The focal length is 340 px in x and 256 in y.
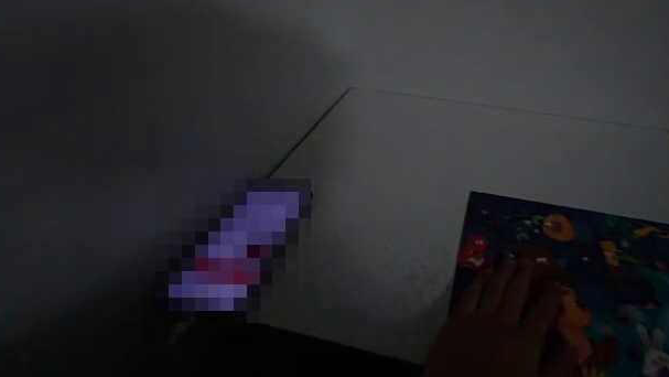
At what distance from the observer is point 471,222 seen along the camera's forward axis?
40.8 cm

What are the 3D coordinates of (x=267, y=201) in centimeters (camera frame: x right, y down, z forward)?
(-7.2, 1.5, 44.3)

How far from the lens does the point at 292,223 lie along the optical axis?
462mm

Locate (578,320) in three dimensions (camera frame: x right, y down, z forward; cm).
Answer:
(21.9, 15.8, 32.7)

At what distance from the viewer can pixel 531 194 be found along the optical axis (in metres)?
0.417

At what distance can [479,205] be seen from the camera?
42.1 cm

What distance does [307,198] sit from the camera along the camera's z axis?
0.463 meters

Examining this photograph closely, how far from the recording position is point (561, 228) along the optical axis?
383mm

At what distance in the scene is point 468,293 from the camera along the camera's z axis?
1.160 ft

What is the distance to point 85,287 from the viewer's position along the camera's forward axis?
0.645 m

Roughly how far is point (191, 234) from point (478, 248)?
33.4 centimetres

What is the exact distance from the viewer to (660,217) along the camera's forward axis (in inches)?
14.56

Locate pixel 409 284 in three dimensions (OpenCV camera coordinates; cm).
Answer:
(7.6, 12.1, 38.2)
